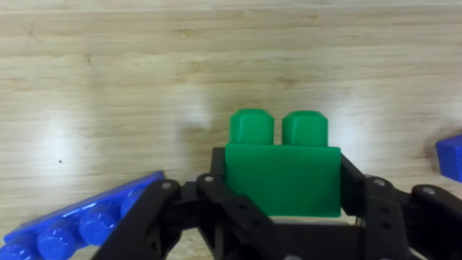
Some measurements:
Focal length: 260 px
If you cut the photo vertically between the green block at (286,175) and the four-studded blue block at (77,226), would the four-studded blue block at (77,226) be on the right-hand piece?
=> no
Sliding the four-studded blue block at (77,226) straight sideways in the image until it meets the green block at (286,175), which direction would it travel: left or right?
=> right
